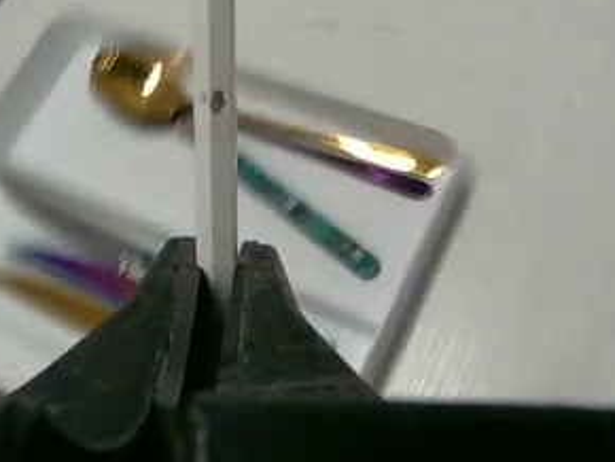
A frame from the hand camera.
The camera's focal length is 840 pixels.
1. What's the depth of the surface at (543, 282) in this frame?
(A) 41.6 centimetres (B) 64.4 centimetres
(A)
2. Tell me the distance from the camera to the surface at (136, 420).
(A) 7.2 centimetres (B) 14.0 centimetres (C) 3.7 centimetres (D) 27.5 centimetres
(A)
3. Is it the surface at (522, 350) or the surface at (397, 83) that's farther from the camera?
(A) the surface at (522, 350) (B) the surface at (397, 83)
(B)
